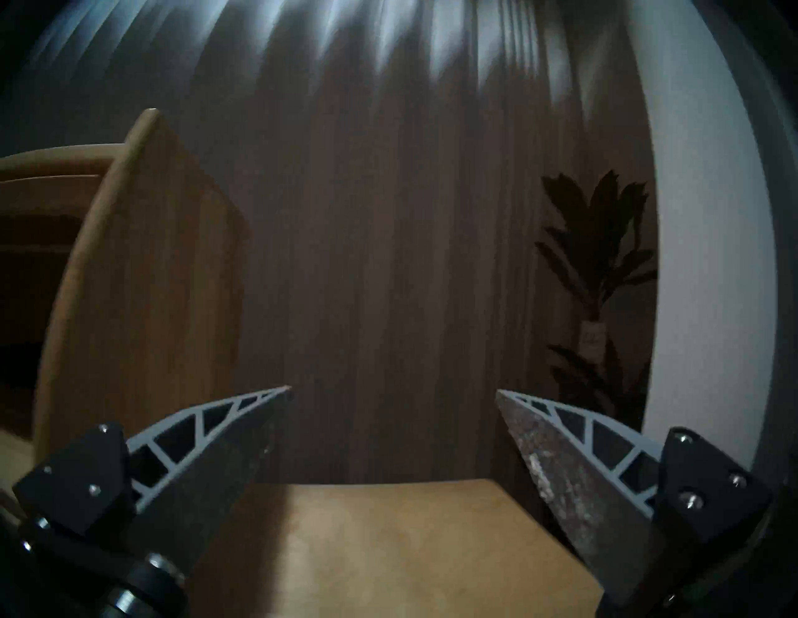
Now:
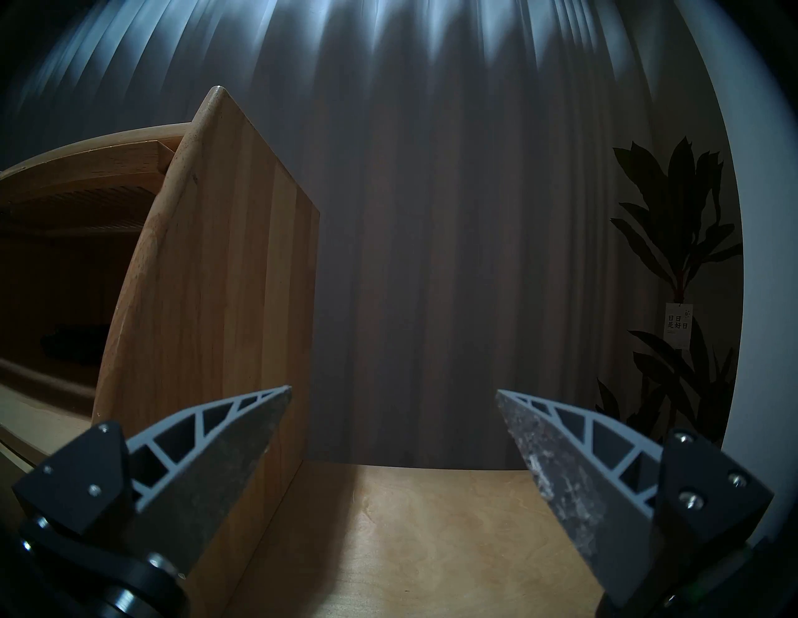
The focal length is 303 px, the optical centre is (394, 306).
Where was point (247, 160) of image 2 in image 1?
[175, 184]
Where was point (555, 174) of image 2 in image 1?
[486, 197]
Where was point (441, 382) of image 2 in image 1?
[373, 394]
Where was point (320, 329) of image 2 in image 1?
[249, 340]
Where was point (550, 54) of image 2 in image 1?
[492, 79]
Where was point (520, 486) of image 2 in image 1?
[445, 498]
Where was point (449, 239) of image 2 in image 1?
[384, 253]
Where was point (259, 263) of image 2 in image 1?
[183, 289]
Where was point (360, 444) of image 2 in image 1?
[289, 458]
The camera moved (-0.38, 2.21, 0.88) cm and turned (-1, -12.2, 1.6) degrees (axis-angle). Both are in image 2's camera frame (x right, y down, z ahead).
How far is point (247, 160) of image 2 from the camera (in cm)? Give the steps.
In image 1: (175, 184)
Lens distortion: too large to triangulate
Depth by eye ≈ 21.3 cm
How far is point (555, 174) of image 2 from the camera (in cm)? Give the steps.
In image 1: (486, 197)
Lens distortion: too large to triangulate
Depth by eye ≈ 99.5 cm
